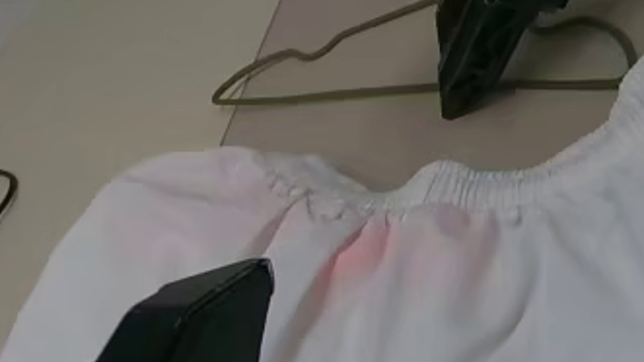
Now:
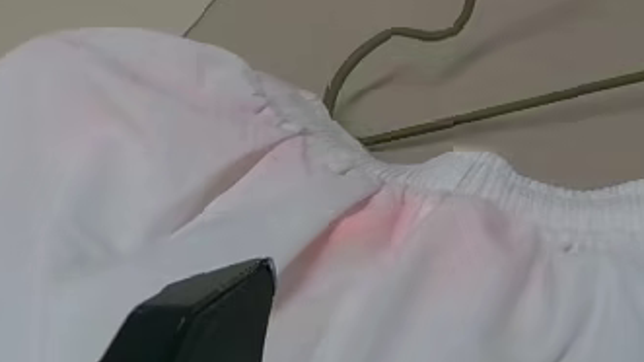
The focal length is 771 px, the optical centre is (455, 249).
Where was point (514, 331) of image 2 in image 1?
[476, 303]
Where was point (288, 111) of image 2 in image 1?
[295, 179]
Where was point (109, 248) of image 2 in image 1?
hidden
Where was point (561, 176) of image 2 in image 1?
[514, 160]
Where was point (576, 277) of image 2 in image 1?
[522, 245]
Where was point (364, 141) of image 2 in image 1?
[363, 180]
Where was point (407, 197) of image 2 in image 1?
[389, 220]
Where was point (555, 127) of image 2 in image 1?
[506, 118]
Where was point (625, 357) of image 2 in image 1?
[563, 298]
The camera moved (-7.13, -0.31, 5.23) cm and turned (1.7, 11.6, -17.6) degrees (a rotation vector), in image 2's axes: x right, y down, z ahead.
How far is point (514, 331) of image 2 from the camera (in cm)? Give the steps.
Same point in image 1: (476, 303)
Lens distortion: small
With the camera's turn undone = (476, 303) rotated by (-1.7, -11.6, 17.6) degrees = (299, 307)
Parallax in x = 299 - 514 = -215 px
Pixels from centre = 299 - 455 = -156 px
Depth = (focal length * move right - pixels from centre * move ahead) / parallax = (771 * (-7.13) - (-156) * 5.23) / (-215) = (-5497.23 - (-815.88)) / (-215) = -4681.35 / (-215) = 21.8 cm
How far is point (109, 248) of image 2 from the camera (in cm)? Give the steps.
Same point in image 1: hidden, so can't triangulate
Depth by eye ~ 24.7 cm
